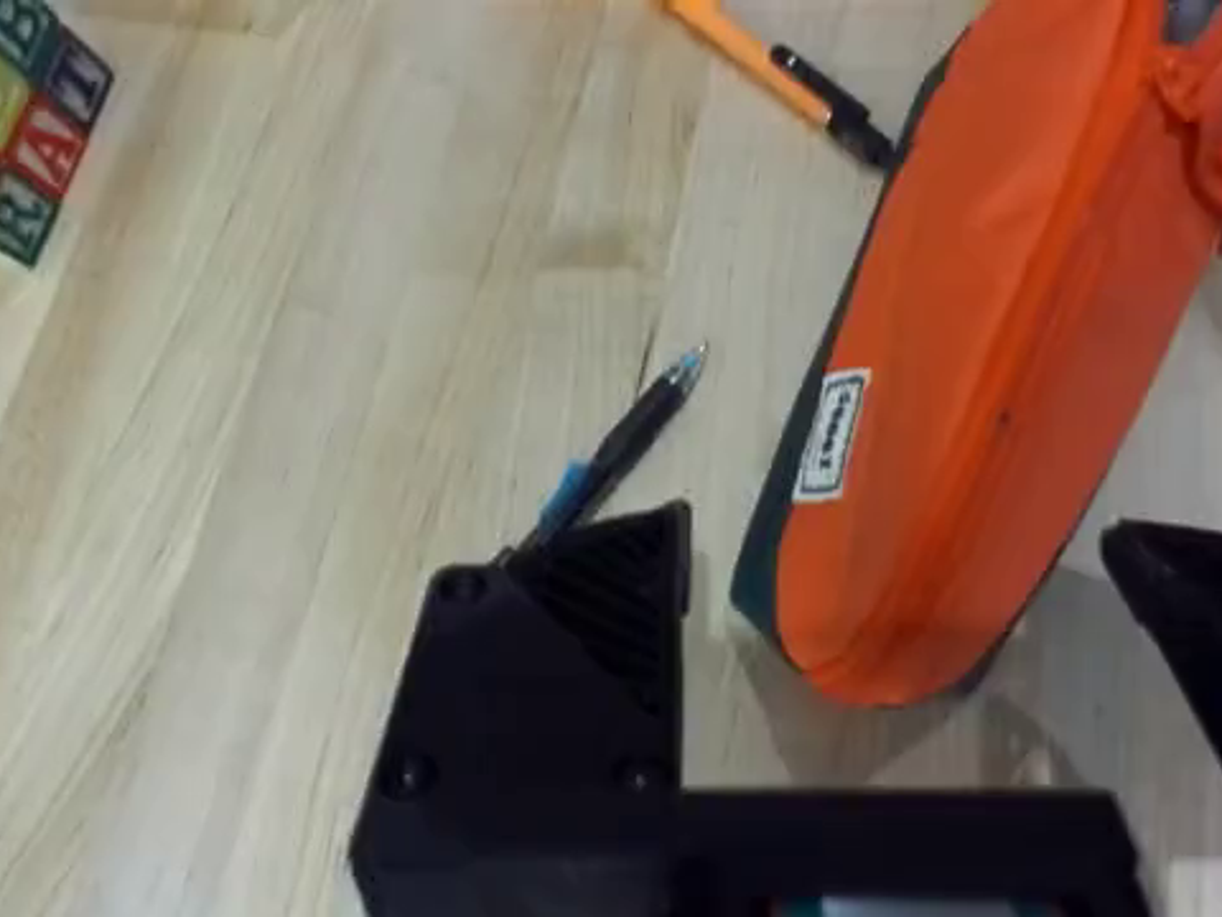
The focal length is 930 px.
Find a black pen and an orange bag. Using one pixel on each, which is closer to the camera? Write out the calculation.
Black pen: pixel (589, 482), depth ≈ 29.3 cm
Orange bag: pixel (1083, 174), depth ≈ 21.5 cm
Depths: 21.5 < 29.3
Closer: orange bag
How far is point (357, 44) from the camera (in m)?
0.37
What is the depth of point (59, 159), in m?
0.36
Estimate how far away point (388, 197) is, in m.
0.34
